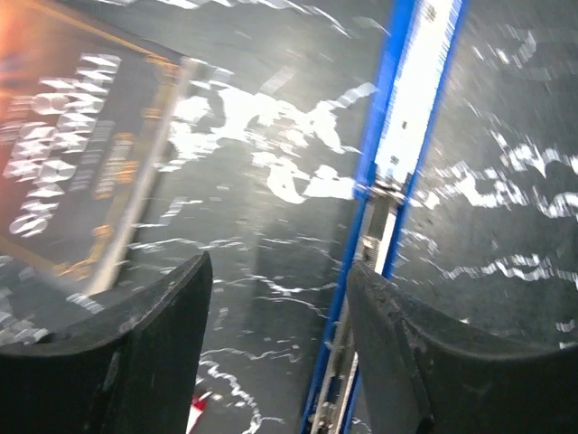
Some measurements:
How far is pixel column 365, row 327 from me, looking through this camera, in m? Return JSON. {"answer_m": 0.115}
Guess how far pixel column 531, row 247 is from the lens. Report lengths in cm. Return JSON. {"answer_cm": 21.1}
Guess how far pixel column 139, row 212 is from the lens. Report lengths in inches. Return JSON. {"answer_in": 9.0}
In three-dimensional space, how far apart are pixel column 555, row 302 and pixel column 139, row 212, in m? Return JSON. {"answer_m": 0.238}
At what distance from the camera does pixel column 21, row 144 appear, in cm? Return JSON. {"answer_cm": 22.2}
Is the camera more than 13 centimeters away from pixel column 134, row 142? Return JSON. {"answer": true}
